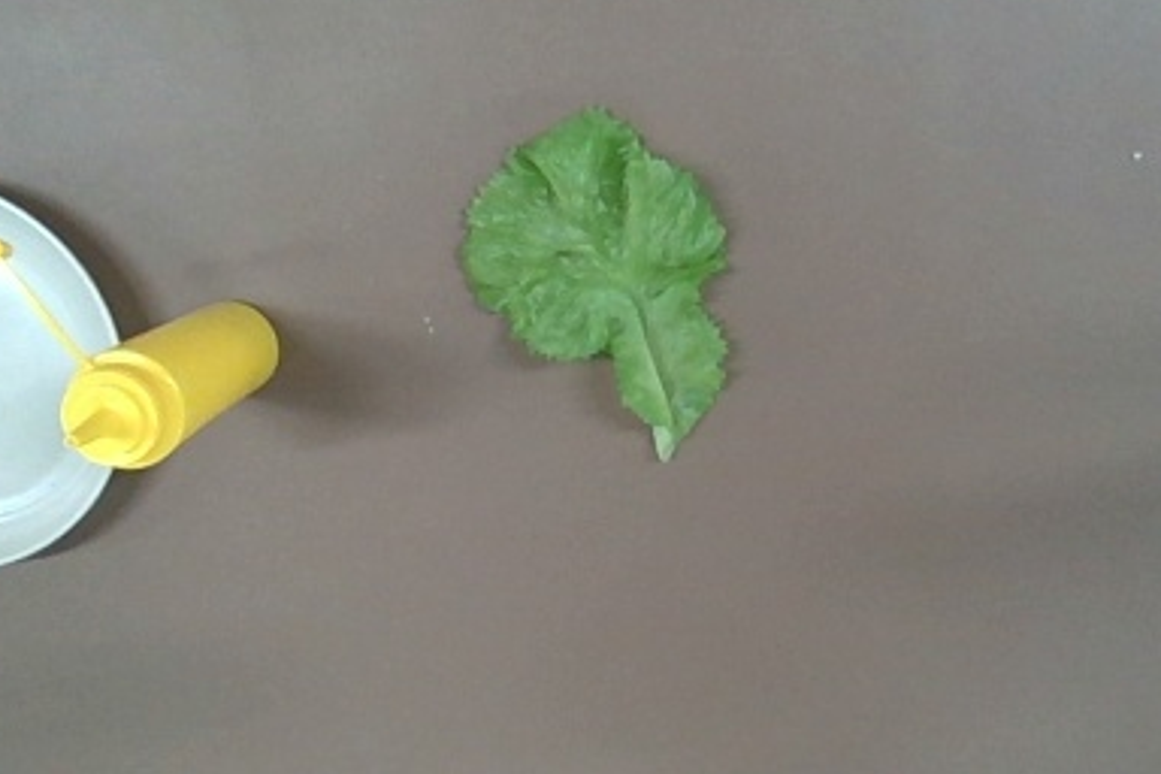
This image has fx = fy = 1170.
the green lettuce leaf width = 14.0 cm.
